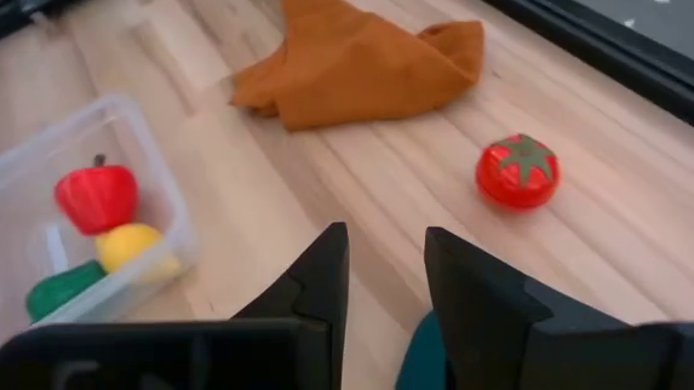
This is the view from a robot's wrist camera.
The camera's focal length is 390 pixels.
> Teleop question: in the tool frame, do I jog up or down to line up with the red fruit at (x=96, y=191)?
down
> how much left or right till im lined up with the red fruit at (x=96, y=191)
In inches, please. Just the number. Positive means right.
-8.1
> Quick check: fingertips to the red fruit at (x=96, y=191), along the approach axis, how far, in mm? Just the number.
187
